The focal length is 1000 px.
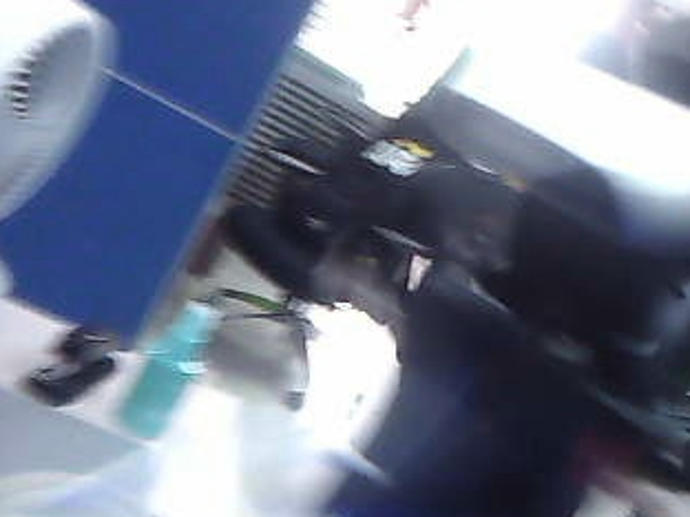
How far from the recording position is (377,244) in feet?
9.486

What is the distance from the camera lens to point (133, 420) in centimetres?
84.2

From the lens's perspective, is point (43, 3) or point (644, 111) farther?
point (43, 3)

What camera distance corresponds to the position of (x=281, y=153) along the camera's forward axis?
3.306 metres

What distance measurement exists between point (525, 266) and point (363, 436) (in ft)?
0.230

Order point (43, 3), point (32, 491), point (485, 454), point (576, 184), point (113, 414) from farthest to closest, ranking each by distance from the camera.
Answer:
1. point (113, 414)
2. point (43, 3)
3. point (32, 491)
4. point (485, 454)
5. point (576, 184)

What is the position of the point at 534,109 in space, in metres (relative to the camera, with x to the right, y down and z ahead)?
(0.046, -0.037, 0.245)

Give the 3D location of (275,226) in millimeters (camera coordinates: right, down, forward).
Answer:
(-206, -95, 3069)

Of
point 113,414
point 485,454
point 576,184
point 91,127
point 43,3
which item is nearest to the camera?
point 576,184

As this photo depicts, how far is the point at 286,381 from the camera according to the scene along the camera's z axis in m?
3.058

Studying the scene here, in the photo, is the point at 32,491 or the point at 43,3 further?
the point at 43,3

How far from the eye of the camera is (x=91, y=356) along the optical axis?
0.866m

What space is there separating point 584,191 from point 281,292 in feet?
9.192

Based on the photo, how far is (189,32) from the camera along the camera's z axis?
7.795ft

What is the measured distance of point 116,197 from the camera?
7.858 ft

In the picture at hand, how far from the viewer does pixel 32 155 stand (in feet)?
2.698

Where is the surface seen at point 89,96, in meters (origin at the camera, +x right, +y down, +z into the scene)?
(-0.203, -0.130, 0.851)

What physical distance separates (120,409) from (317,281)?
2061 mm

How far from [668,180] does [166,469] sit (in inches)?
25.05

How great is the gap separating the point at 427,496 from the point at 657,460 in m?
0.065

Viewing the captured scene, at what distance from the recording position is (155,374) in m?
0.835

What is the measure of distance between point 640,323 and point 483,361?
0.162 feet
